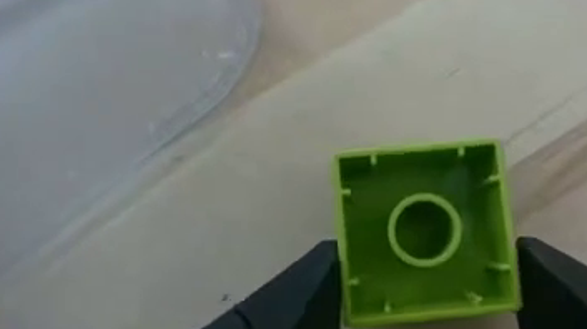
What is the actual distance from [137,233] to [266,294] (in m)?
0.055

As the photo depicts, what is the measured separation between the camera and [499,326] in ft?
0.364

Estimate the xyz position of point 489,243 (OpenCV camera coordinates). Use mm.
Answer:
(37, 15, 97)

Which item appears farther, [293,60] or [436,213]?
[293,60]

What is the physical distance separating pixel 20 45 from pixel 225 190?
5.9 cm

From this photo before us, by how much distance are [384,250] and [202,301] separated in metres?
0.045

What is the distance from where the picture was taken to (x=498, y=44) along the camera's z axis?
0.120 metres

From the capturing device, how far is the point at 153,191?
0.127 meters

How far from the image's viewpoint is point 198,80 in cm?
12.9

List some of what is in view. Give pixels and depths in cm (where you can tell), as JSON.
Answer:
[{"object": "clear tray", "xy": [30, 45]}, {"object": "lime-green plastic block", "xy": [424, 231], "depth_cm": 10.0}]

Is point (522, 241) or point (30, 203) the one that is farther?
point (30, 203)

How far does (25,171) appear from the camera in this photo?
13.2cm

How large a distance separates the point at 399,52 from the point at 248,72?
3.5cm

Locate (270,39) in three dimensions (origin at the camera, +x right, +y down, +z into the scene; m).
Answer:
(-0.005, -0.029, 0.128)

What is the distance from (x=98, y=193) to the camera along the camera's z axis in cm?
12.9

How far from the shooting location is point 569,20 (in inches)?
4.63

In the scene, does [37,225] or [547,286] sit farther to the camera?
[37,225]

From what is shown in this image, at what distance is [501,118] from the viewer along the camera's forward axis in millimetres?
117
